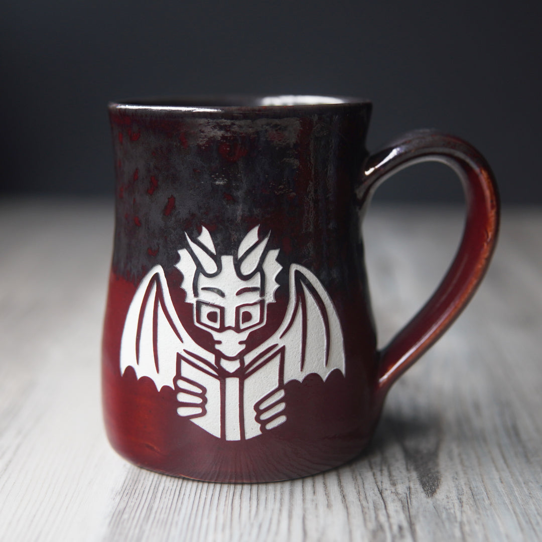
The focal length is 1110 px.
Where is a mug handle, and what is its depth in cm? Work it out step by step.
Pixel: (466, 251)
Endpoints: (384, 392), (445, 134)
Size in the image = sqrt((445 - 384)^2 + (392 - 134)^2) = 265 px
Real size: about 8.5 cm
Depth = focal length * real size / size in the image = 1110 * 8.5 / 265 = 35.6 cm
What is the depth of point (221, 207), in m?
0.335
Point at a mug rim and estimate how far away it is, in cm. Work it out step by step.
Pixel: (234, 103)
Endpoints: (108, 105), (368, 101)
Size in the image = sqrt((368 - 108)^2 + (105 - 101)^2) = 260 px
Real size: about 9.1 cm
Depth = focal length * real size / size in the image = 1110 * 9.1 / 260 = 38.9 cm
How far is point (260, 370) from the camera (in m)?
0.341
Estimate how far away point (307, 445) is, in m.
0.350
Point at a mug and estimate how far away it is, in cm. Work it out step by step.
Pixel: (259, 283)
Endpoints: (194, 478), (324, 99)
Size in the image = sqrt((324 - 194)^2 + (478 - 99)^2) = 401 px
Real size: about 12.4 cm
Depth = focal length * real size / size in the image = 1110 * 12.4 / 401 = 34.3 cm
